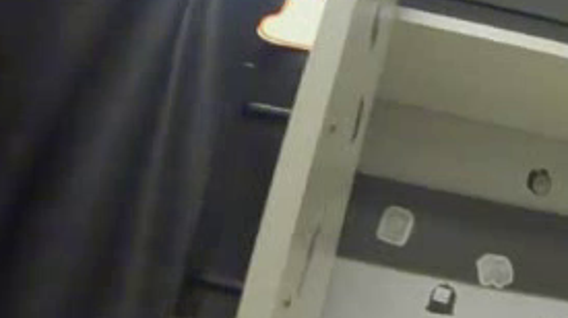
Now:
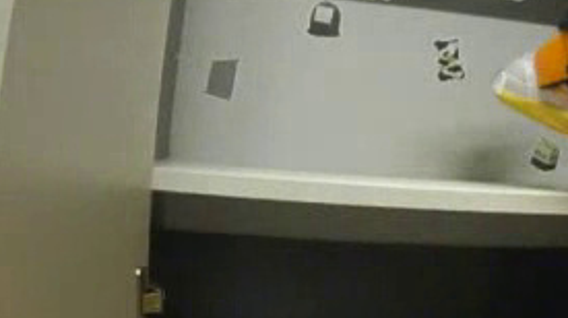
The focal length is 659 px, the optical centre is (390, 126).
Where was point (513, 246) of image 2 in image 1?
out of view
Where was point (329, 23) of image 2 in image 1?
[445, 303]
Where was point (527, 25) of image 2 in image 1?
out of view
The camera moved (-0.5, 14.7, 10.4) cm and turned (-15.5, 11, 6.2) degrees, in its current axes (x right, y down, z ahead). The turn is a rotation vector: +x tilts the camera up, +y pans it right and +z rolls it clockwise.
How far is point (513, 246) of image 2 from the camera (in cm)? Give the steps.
Match in image 1: out of view, so can't triangulate
Depth by eye ≈ 68.4 cm
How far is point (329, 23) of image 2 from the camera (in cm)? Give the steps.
Match in image 1: (445, 303)
Lens distortion: too large to triangulate
Depth by eye ≈ 68.2 cm
